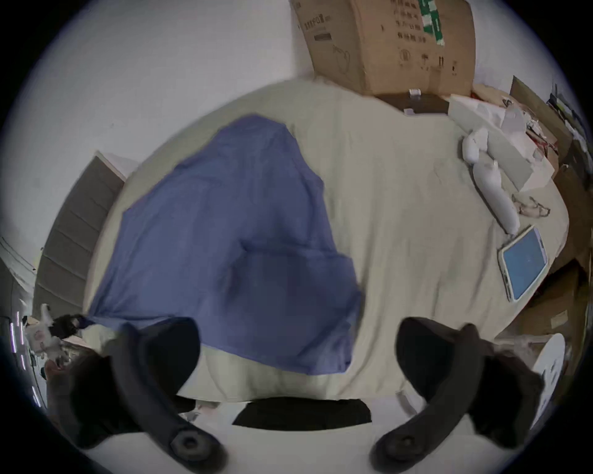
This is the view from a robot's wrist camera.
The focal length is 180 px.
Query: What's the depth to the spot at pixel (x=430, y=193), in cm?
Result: about 19.4 cm
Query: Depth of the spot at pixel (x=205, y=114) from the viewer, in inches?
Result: about 29.4 in
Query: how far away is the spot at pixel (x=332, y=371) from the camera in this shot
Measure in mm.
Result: about 136 mm
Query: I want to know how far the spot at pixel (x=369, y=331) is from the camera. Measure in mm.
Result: about 147 mm
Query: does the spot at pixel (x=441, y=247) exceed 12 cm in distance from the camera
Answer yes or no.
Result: yes
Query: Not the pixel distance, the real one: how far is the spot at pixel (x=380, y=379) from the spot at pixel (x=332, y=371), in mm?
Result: about 50 mm
